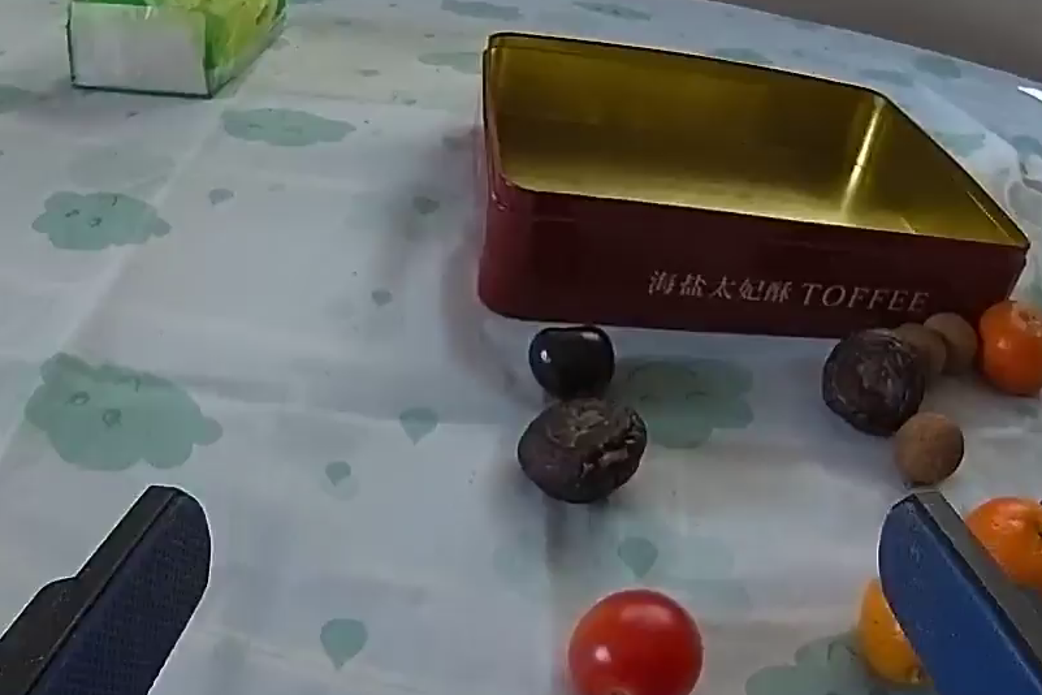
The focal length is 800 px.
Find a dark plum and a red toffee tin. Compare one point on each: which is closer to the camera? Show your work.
Dark plum: at (573, 359), depth ≈ 24.9 cm
Red toffee tin: at (748, 279), depth ≈ 28.9 cm
Compare the depths: 24.9 < 28.9
Closer to the camera: dark plum
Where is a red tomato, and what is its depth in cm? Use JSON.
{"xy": [634, 652], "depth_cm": 15.9}
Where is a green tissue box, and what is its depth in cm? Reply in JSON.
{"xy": [178, 14], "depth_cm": 38.4}
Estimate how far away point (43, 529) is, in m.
0.178
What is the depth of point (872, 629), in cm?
18.0
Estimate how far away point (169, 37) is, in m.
0.389
